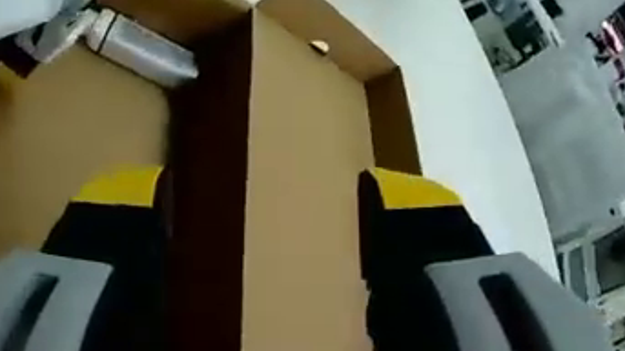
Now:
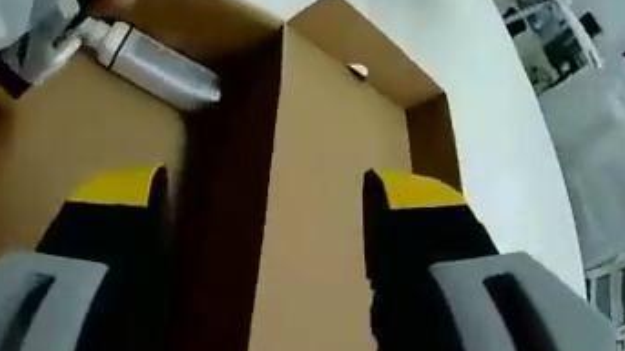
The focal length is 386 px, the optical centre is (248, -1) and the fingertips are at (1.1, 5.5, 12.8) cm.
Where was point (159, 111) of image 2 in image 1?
[143, 88]
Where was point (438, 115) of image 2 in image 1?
[393, 88]
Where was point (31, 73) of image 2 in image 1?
[44, 52]
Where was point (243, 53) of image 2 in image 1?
[215, 33]
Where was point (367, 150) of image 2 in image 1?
[333, 125]
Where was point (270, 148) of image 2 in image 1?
[246, 126]
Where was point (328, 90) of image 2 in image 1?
[293, 66]
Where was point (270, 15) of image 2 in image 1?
out of view
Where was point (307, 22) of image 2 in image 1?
[273, 5]
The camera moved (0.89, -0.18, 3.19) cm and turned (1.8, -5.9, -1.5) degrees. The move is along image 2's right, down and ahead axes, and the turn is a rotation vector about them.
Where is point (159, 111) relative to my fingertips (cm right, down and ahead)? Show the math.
Match in image 1: (143, 88)
Lens distortion: too large to triangulate
Depth by eye ≈ 26.2 cm
Right of the camera ≈ -6.3 cm
Down from the camera ≈ 8.0 cm
Offset = (right, down, depth) - fingertips = (-6.3, 8.0, 26.2) - (1.1, 5.5, 12.8) = (-7.4, 2.5, 13.4) cm
Between the fingers? no
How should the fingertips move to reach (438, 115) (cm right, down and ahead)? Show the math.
Match in image 1: (393, 88)
Lens distortion: too large to triangulate
Depth by eye ≈ 28.2 cm
Right of the camera ≈ 15.7 cm
Down from the camera ≈ 9.6 cm
Offset = (right, down, depth) - fingertips = (15.7, 9.6, 28.2) - (1.1, 5.5, 12.8) = (14.6, 4.1, 15.4) cm
Between the fingers? no
